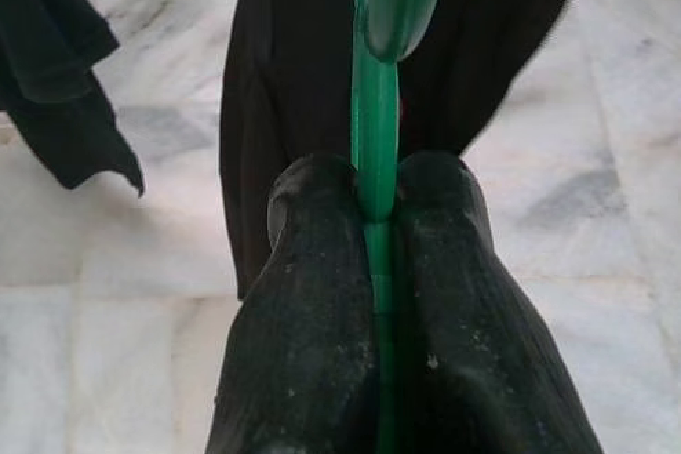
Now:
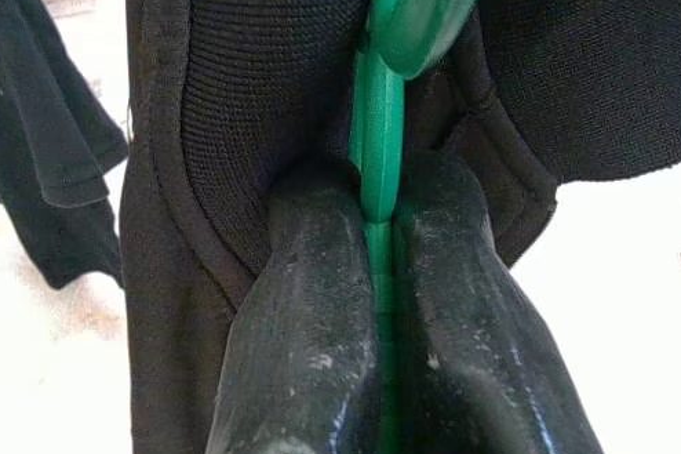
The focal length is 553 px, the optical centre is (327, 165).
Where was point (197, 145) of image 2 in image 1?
moved
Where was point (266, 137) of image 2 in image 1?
moved
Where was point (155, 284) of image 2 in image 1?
moved
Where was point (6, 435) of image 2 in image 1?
[49, 323]
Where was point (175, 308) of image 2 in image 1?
moved
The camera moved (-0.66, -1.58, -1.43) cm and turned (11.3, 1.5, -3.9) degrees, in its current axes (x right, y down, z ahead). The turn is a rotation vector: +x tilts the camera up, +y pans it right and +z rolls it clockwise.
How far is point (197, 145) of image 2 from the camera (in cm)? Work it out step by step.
In image 1: it moved, so can't triangulate
Depth ≈ 9.0 cm
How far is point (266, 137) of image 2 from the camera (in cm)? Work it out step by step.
In image 1: it moved, so can't triangulate
Depth ≈ 9.0 cm
